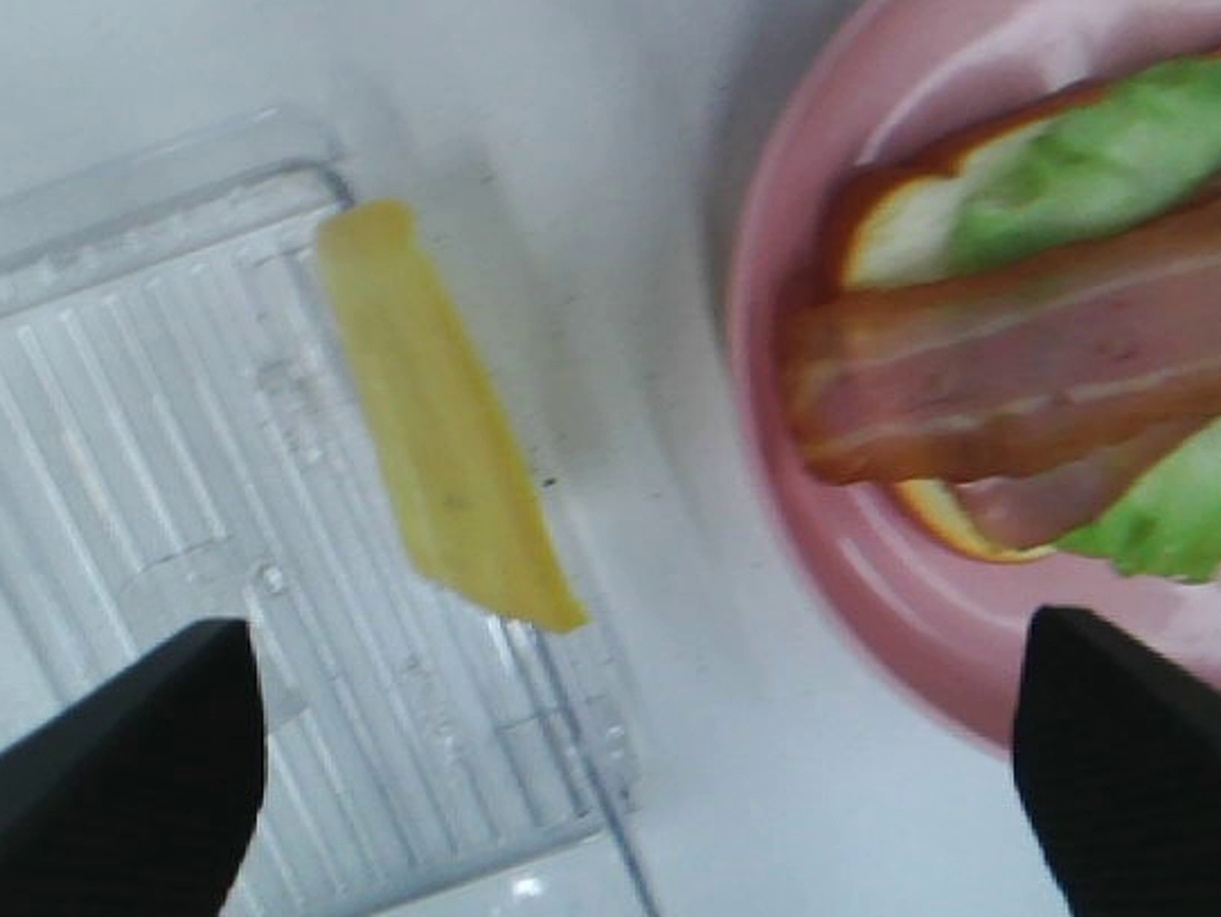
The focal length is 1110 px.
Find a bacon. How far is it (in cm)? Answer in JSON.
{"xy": [1219, 307], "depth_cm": 23.6}
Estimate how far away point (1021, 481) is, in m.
0.239
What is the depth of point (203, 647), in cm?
10.8
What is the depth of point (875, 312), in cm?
24.0
